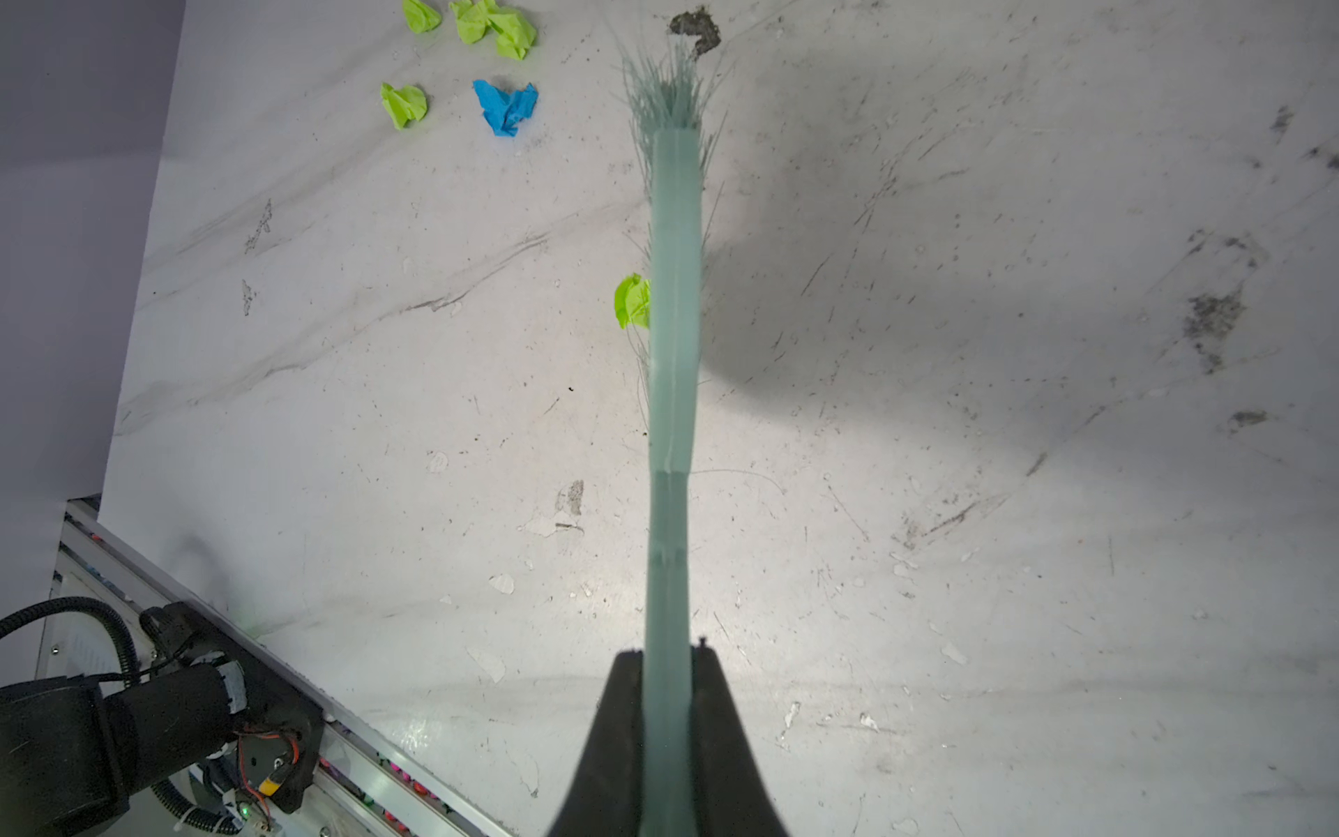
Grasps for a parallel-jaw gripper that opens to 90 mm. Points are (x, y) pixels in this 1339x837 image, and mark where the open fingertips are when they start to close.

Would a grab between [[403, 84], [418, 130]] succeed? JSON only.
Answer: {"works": true}

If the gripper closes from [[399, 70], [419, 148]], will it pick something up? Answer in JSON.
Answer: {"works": true}

